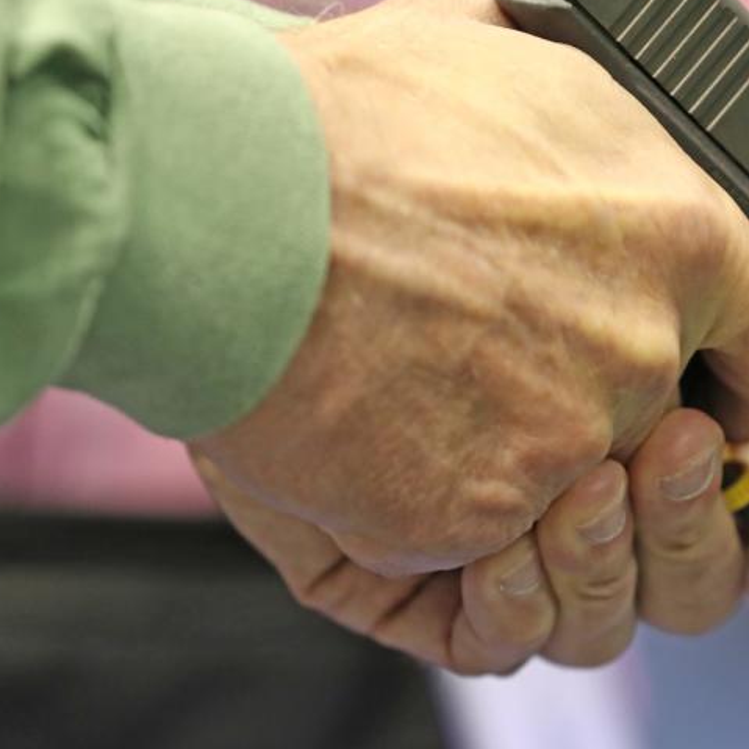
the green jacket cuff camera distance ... 47.7 centimeters.
